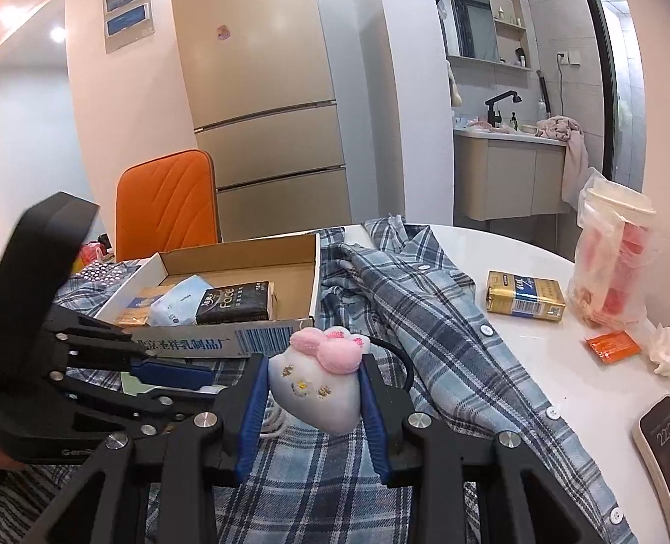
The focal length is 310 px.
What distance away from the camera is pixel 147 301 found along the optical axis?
0.314 meters

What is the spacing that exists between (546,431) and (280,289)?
0.309m

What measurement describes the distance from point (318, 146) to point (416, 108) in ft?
1.449

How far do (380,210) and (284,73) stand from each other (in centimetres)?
96.8

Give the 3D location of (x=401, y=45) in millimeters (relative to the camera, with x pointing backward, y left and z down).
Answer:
(-943, -279, -894)

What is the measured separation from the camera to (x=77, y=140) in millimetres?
2236

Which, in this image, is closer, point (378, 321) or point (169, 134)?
point (378, 321)

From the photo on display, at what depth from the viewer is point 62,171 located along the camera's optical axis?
2127 millimetres

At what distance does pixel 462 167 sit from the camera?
51.68 inches

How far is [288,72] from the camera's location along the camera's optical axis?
0.898 metres

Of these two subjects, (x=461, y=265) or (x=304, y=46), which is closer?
(x=461, y=265)

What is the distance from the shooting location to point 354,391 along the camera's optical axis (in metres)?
0.106

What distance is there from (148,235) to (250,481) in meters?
0.629

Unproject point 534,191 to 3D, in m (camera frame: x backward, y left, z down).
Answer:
(-1.298, -1.036, -0.421)

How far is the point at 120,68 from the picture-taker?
1097mm

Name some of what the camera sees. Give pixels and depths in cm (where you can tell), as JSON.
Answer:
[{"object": "white round table", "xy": [536, 346], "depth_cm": 23.4}, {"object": "pink bow", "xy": [339, 355], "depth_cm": 11.0}, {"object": "orange sachet", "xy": [611, 348]}, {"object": "gold carton", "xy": [526, 296], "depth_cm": 26.2}]

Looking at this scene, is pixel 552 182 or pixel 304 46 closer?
pixel 304 46

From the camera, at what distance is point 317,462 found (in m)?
0.171
